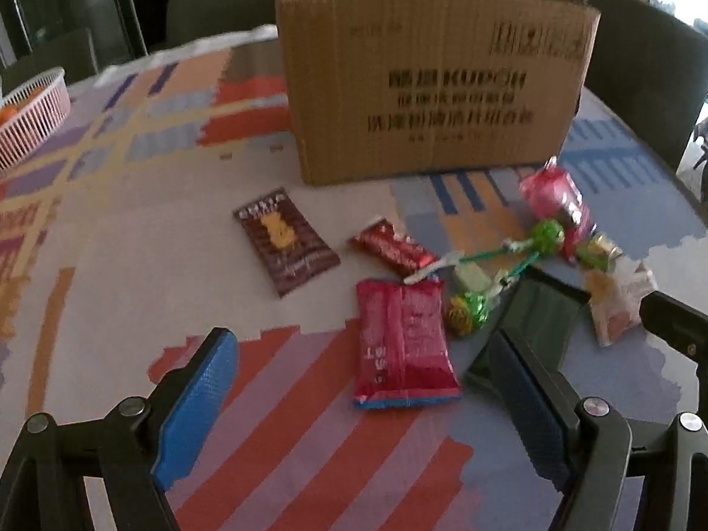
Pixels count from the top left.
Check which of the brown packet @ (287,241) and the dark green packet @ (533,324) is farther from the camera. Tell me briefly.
Probably the brown packet.

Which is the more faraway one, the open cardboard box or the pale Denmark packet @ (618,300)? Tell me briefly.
The open cardboard box is farther.

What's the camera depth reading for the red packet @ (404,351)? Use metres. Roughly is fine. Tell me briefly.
Its depth is about 0.19 meters.

